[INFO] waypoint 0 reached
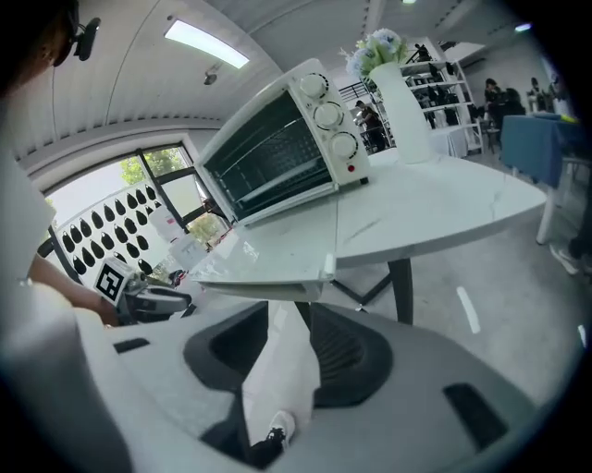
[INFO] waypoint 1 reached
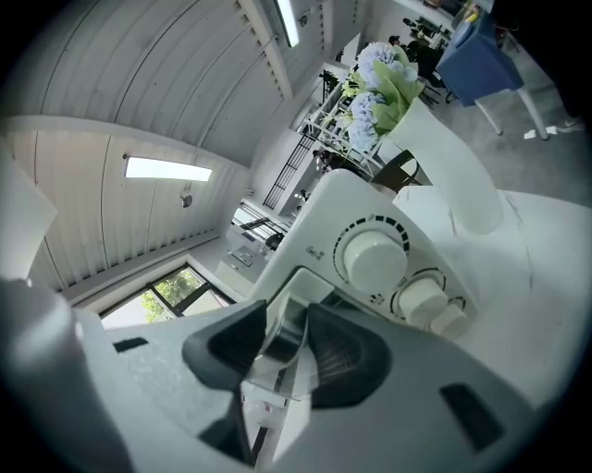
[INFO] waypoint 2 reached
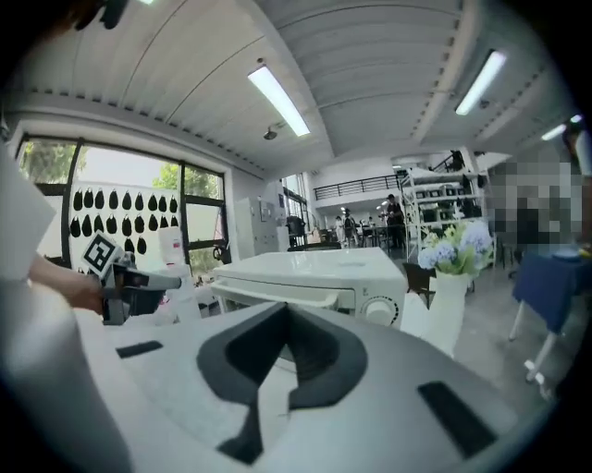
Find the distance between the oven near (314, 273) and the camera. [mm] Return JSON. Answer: {"result_mm": 228}
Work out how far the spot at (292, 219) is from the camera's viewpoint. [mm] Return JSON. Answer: {"result_mm": 4439}
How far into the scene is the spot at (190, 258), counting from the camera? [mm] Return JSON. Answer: {"result_mm": 2140}
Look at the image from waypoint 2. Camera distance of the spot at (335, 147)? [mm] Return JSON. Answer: {"result_mm": 2635}
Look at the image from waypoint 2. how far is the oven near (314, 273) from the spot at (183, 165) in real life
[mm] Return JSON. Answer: {"result_mm": 2838}
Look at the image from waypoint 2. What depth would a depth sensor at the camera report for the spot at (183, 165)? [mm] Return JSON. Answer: {"result_mm": 1936}
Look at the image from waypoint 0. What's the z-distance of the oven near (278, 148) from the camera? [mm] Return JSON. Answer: {"result_mm": 294}
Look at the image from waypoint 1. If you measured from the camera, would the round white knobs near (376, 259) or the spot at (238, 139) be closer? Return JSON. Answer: {"result": "round white knobs near (376, 259)"}
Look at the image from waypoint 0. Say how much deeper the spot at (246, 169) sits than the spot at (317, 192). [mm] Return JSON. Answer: {"result_mm": 77}
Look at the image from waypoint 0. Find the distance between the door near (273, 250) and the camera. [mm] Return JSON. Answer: {"result_mm": 205}
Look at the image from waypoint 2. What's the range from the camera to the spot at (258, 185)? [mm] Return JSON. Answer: {"result_mm": 3524}
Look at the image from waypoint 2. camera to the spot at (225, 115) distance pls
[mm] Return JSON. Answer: {"result_mm": 1529}
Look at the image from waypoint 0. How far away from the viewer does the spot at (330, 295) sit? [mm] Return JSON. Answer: {"result_mm": 940}
